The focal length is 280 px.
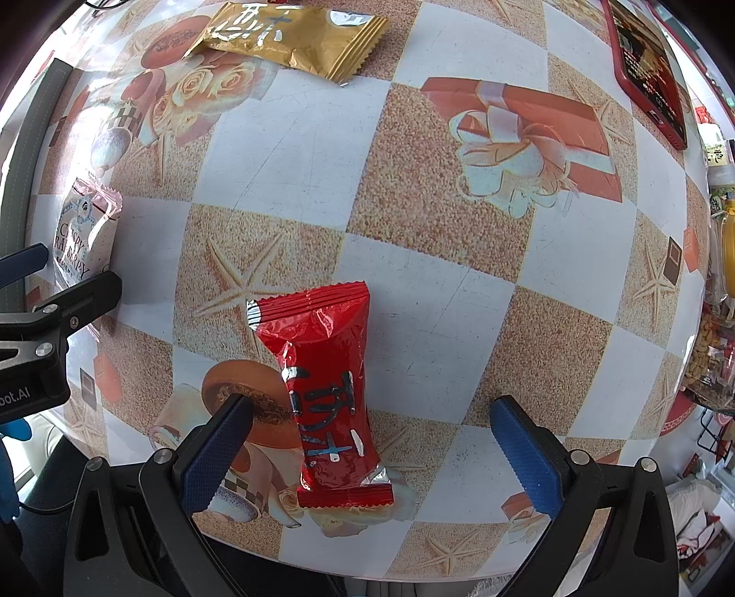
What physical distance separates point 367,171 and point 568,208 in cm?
9.1

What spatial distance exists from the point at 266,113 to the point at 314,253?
0.067 m

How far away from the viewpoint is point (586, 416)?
0.123 metres

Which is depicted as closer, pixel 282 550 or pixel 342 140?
pixel 342 140

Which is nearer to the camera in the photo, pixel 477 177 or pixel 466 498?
pixel 477 177

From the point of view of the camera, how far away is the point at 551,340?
11.3 centimetres

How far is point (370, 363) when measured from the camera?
4.52 inches

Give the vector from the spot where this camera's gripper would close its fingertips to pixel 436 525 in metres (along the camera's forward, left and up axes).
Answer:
(0.010, -0.040, -0.096)

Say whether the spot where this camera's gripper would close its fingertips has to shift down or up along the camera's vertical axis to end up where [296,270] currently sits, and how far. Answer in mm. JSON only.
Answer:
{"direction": "up", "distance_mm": 53}

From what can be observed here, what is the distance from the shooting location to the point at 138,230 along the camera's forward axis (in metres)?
0.102

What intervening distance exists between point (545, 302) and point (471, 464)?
9.0 cm

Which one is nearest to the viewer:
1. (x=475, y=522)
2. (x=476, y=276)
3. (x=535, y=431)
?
(x=535, y=431)

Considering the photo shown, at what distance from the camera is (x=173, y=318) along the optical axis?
0.111 meters

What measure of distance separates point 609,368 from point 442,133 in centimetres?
15.1

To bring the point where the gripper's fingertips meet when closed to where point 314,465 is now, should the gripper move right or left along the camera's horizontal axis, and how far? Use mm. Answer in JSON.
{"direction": "left", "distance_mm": 24}

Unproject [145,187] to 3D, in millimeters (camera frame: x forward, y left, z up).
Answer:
(97, 113, 64)

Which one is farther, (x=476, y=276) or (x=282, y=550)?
(x=282, y=550)

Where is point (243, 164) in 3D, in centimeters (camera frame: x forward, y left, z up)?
(9.7, 5.2, 6.2)

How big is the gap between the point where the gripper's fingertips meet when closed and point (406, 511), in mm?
82

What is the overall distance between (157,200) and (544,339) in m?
0.194

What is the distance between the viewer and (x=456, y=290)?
10.8 centimetres

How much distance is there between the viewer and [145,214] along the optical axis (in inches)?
3.95

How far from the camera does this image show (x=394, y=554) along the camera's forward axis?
0.485 ft

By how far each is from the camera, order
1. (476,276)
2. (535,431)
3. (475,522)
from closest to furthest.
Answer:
(535,431) < (476,276) < (475,522)

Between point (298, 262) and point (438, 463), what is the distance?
116 mm

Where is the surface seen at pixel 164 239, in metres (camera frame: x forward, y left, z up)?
(0.103, 0.096, 0.034)

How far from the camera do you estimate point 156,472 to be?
48mm
